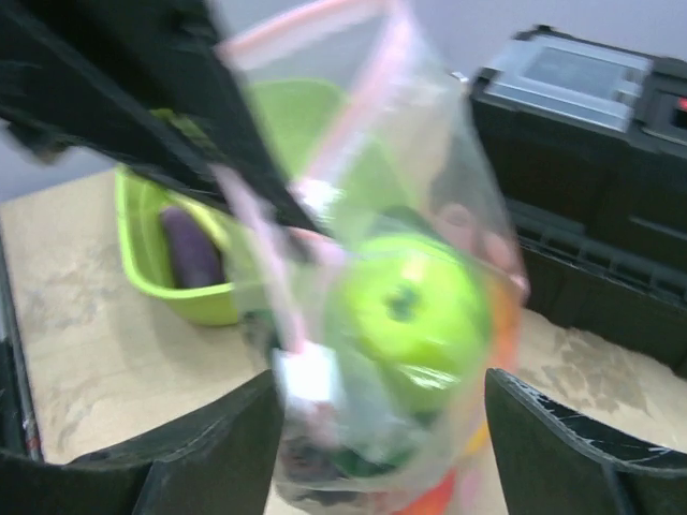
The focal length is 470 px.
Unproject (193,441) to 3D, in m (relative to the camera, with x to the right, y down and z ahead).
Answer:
(-0.025, 0.031, 0.082)

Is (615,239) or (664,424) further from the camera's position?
(664,424)

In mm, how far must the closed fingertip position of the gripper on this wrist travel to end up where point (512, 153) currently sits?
268

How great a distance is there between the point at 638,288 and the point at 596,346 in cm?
11.1

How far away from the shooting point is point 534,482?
9.2cm

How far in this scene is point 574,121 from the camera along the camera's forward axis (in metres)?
0.320

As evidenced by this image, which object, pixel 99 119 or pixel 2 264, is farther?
pixel 2 264

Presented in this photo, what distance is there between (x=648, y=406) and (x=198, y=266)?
43.4 cm

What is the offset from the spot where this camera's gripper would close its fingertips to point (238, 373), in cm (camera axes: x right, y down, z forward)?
(-10.7, 6.8, 28.8)

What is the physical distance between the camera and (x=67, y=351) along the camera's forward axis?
0.463 m

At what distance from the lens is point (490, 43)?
0.746 metres

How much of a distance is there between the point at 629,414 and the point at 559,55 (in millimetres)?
321

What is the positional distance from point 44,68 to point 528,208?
0.343m

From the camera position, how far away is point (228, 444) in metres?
0.093

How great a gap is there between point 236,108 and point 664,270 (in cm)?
33.9

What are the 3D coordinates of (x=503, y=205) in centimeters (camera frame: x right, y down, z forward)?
(13.5, -4.4, 38.0)

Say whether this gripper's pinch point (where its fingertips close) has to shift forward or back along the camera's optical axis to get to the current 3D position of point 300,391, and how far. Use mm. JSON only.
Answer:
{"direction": "back", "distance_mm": 42}

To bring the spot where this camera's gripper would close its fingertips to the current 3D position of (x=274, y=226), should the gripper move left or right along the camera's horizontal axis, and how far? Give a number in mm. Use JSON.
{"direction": "left", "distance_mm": 33}

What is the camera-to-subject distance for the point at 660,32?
0.507 meters

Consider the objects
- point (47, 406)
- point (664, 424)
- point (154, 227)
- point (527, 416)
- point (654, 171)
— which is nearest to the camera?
point (527, 416)

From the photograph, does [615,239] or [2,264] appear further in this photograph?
[2,264]

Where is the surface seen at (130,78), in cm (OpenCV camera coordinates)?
(-5.0, -4.2, 11.5)

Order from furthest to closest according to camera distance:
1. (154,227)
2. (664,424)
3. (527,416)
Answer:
(154,227) > (664,424) > (527,416)

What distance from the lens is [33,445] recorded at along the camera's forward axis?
15.61 inches

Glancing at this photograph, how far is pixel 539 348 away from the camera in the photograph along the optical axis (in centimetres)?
42.9

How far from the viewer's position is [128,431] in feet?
1.322

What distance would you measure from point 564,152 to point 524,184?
0.135 ft
